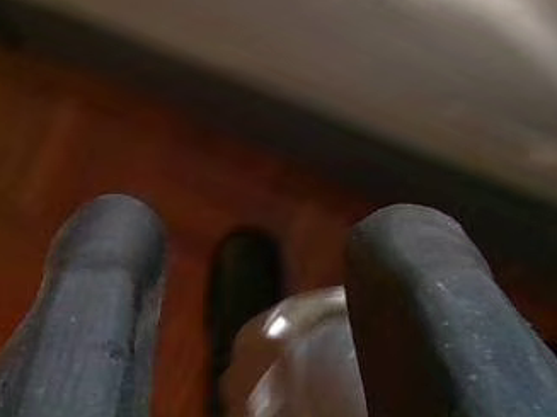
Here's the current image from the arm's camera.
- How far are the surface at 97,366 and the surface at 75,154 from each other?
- approximately 63.9 cm
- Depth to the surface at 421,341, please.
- approximately 7.3 cm
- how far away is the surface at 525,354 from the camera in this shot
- approximately 6.7 cm
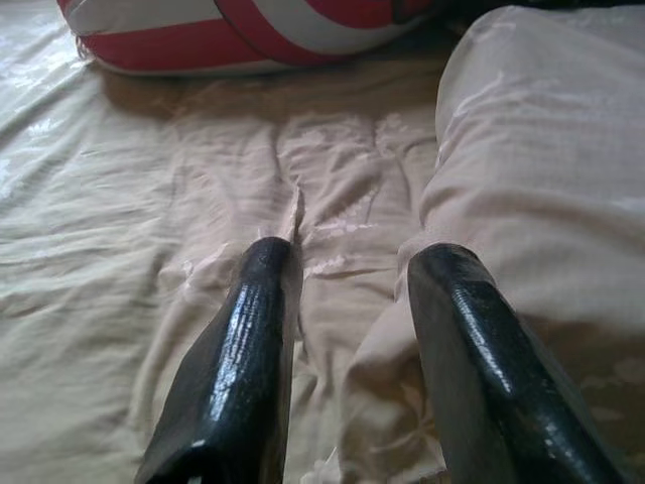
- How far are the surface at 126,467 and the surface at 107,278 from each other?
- approximately 18.0 cm
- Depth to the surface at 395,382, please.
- approximately 26.0 cm
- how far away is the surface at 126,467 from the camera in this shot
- approximately 27.7 cm
